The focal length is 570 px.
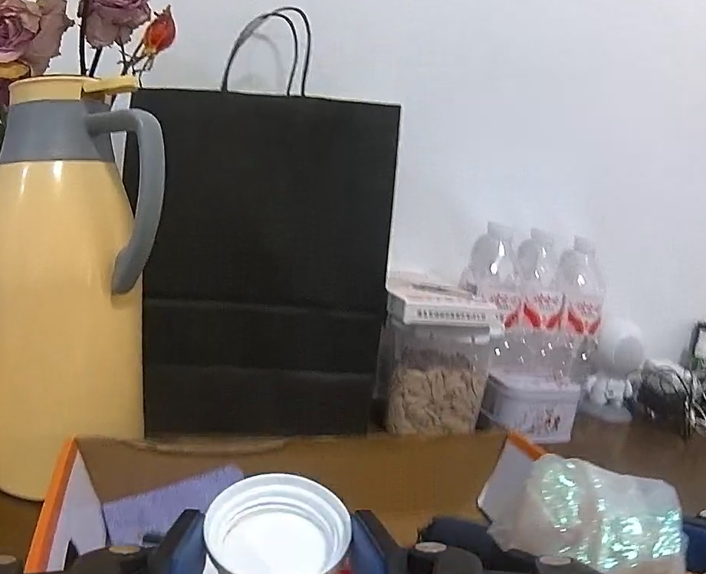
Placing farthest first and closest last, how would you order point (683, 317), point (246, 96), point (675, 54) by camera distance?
point (683, 317), point (675, 54), point (246, 96)

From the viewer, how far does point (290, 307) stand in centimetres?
53.5

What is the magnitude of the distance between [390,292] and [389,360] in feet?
0.244

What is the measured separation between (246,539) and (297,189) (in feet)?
1.376

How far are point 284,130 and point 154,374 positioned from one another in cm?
25.9

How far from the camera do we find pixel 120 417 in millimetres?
395

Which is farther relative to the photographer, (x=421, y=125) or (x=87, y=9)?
(x=421, y=125)

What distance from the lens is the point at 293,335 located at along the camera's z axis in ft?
1.768

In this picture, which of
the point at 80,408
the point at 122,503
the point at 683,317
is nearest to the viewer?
the point at 122,503

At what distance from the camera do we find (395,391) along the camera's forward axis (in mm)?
563

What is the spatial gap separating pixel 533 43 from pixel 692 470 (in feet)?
1.787

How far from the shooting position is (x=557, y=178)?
69.9cm

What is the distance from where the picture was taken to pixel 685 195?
75.1 cm

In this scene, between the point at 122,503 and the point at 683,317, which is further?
the point at 683,317

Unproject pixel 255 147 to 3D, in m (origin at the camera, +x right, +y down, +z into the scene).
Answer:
(-0.086, -0.130, 0.513)

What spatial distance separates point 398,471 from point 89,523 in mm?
220

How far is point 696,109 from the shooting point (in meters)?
0.733

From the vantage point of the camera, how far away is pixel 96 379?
0.373 metres

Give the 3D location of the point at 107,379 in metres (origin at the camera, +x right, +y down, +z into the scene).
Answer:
(-0.175, 0.063, 0.381)

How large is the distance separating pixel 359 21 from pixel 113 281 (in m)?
0.428

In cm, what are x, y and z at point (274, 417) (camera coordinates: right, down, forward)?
(-7.6, 12.6, 54.3)

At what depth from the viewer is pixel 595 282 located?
27.25 inches

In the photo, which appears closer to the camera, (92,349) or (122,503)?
(122,503)
